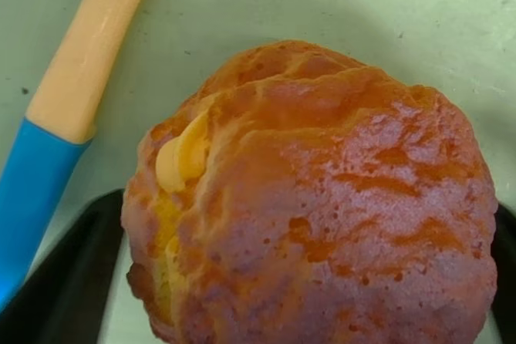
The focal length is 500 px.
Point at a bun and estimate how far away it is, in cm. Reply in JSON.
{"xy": [315, 244], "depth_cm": 6.6}
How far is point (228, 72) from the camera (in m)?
0.090
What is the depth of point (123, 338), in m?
0.151
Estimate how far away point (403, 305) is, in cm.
6.7
